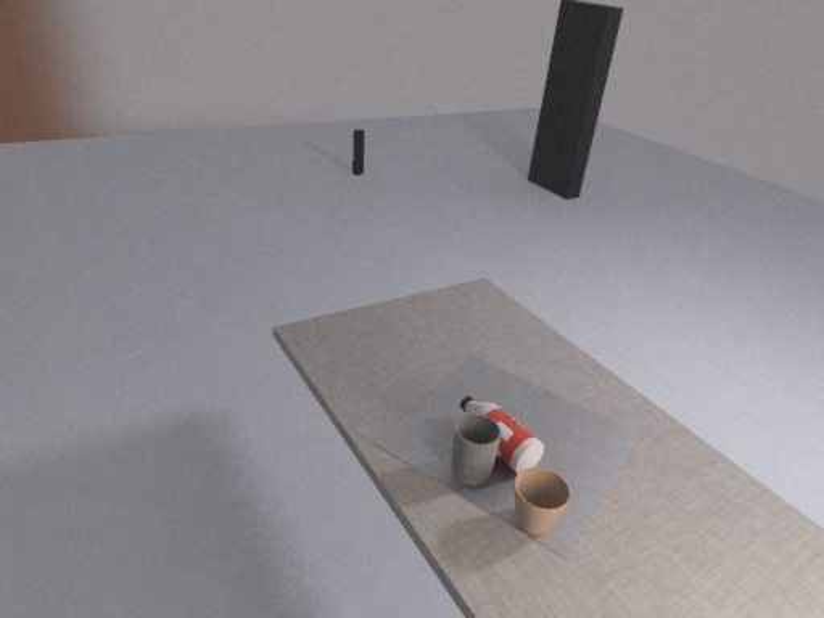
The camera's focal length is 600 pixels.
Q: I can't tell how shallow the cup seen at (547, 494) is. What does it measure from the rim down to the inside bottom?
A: 7.1 cm.
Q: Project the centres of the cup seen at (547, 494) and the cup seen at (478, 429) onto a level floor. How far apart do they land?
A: 14.0 cm.
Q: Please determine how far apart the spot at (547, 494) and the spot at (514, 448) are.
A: 9.6 cm.
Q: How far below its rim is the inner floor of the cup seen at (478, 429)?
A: 9.5 cm.
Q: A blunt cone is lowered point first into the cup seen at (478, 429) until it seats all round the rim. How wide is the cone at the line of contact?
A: 7.3 cm.
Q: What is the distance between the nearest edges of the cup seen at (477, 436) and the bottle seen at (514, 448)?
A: 1.2 cm.
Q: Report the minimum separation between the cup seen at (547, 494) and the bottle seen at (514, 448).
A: 4.7 cm.
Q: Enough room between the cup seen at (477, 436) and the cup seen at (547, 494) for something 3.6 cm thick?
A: Yep.
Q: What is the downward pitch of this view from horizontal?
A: 31°.
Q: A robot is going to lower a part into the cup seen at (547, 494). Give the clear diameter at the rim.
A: 8.5 cm.
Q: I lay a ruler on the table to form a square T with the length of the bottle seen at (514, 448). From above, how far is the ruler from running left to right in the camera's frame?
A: 39°.
